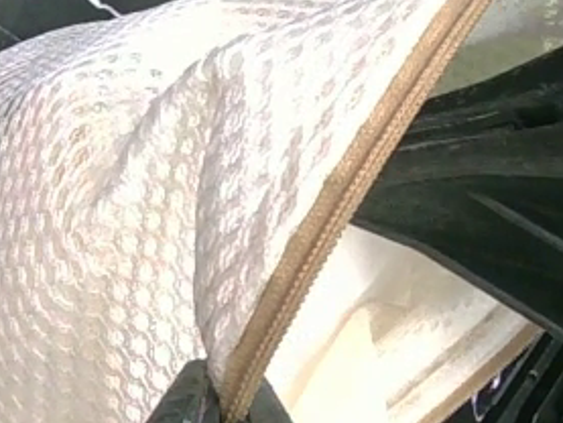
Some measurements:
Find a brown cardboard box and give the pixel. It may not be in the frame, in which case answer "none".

none

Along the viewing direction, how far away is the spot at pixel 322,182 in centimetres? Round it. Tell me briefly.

In this image, the depth of the spot at pixel 322,182 is roughly 12 cm.

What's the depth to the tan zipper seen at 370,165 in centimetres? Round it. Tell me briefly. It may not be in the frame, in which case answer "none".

Looking through the camera, the tan zipper seen at 370,165 is about 12 cm away.

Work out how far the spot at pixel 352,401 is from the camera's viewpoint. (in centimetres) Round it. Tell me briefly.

From where the picture was taken, the spot at pixel 352,401 is about 20 cm away.

